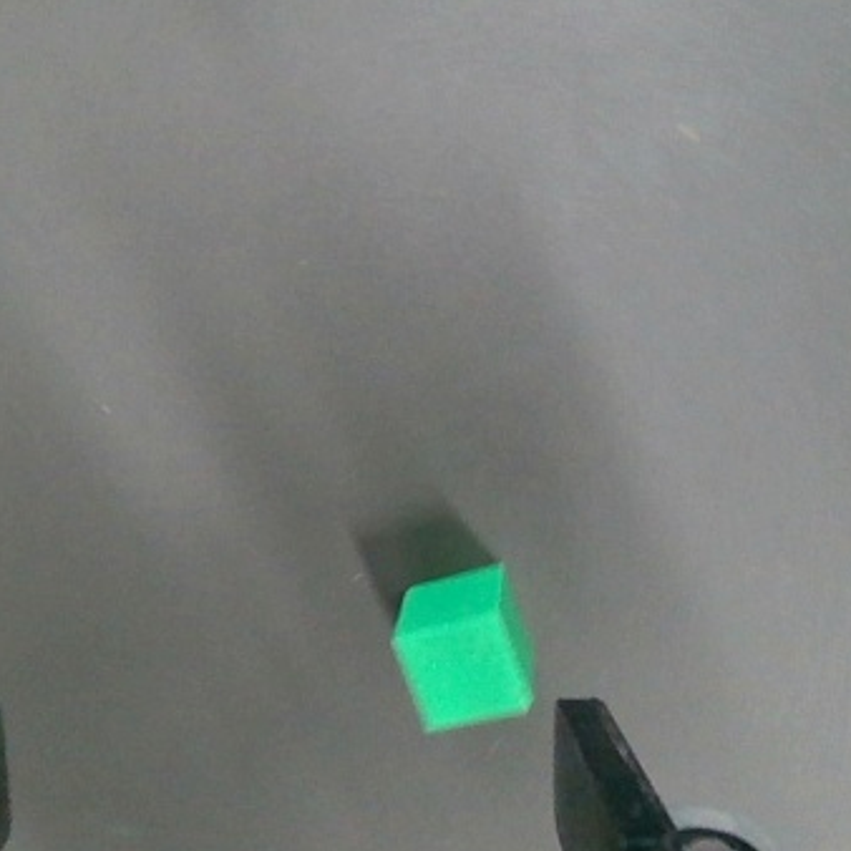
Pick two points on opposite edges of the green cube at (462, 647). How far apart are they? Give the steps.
True size ≈ 4.8 cm
Endpoints: (443, 577), (483, 720)
Size in the image = √((483 − 443)² + (720 − 577)²) = 148 px
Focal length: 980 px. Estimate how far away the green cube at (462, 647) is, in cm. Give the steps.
Depth = focal length × true size / size in the image = 980 × 4.8 / 148 = 31.8 cm
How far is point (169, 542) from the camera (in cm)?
35.4
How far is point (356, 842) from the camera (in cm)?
37.3
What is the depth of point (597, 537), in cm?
32.5
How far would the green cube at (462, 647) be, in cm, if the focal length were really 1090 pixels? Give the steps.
Depth = focal length × true size / size in the image = 1090 × 4.8 / 148 = 35.4 cm
